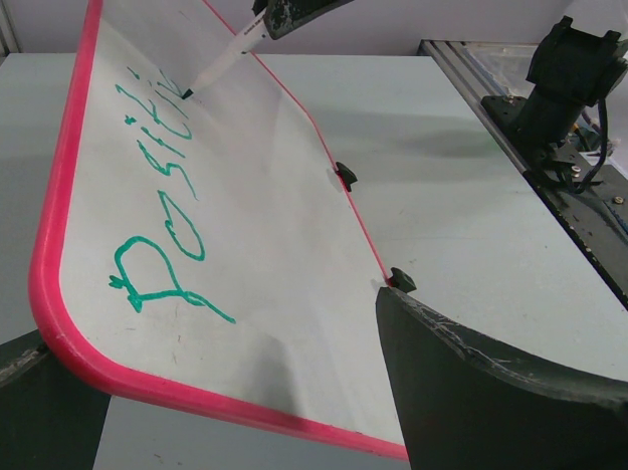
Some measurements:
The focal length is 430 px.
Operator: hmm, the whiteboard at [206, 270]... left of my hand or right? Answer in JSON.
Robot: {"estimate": "left"}
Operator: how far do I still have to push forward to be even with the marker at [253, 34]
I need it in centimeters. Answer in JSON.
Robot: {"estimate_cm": 14.3}
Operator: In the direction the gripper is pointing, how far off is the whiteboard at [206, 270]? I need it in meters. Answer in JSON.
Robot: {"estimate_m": 0.012}
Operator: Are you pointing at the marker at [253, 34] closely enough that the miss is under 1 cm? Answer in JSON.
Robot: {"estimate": false}
